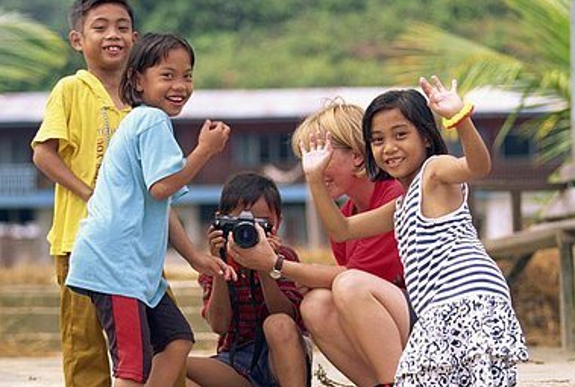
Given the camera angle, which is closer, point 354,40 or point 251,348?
point 251,348

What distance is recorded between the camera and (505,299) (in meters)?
4.25

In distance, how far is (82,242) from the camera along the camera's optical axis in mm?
4390

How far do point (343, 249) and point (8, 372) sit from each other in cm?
249

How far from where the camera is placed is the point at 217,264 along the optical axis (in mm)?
4636

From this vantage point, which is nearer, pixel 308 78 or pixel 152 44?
pixel 152 44

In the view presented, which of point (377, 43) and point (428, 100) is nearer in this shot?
point (428, 100)

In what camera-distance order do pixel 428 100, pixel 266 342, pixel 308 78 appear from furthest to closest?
1. pixel 308 78
2. pixel 266 342
3. pixel 428 100

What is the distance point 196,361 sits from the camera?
5.10 m

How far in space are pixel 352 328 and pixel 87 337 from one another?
875 millimetres

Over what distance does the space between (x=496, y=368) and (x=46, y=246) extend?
2131 cm

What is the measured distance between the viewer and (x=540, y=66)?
1257 cm

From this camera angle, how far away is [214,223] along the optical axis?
4.72 meters

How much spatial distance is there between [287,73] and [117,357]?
3201cm

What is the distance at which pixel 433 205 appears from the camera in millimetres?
4315

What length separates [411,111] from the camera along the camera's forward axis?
14.5ft

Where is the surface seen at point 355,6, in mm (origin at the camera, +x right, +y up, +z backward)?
(1874, 5118, -39760)

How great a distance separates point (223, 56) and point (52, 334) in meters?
25.5

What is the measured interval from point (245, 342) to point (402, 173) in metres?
1.04

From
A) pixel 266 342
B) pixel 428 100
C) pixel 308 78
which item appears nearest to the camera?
pixel 428 100

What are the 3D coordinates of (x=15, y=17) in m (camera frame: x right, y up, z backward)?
(-2.69, 1.74, -14.41)

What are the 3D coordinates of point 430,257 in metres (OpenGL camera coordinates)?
(0.43, -0.19, -4.32)

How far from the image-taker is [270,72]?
36.2 meters
